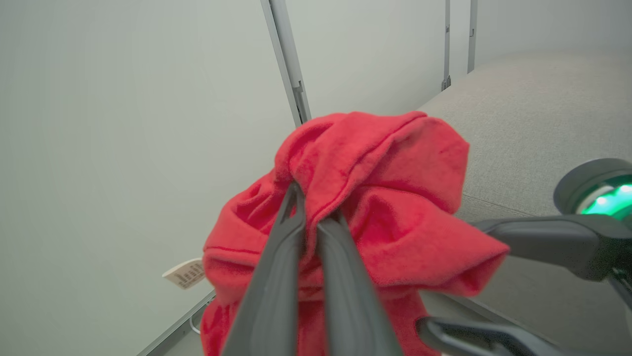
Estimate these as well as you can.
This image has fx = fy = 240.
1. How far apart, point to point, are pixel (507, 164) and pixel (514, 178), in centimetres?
3.6 cm or so.
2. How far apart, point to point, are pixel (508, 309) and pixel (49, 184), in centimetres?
82.7 cm or so.
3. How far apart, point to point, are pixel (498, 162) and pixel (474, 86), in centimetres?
44.1 cm or so.
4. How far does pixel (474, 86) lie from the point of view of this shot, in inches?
Estimated at 28.9 in.
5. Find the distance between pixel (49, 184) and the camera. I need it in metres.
Roughly 0.402 m from the viewpoint.
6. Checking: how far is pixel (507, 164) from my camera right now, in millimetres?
That's 402 mm.
